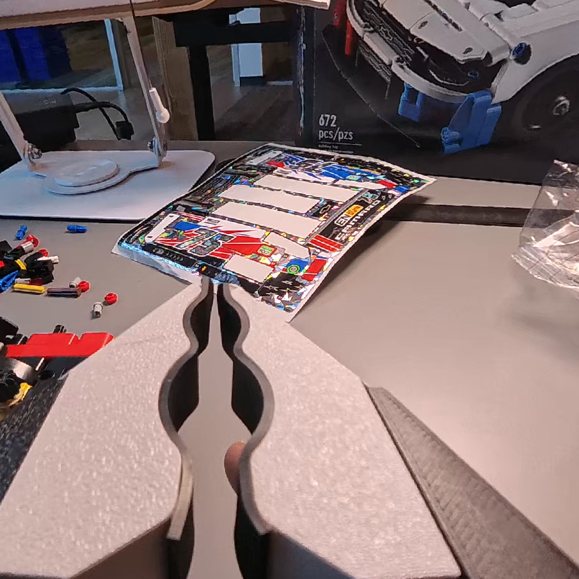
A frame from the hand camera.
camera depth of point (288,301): 0.310 m
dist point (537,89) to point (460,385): 0.262 m
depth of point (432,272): 0.341 m
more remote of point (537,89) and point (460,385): Point (537,89)
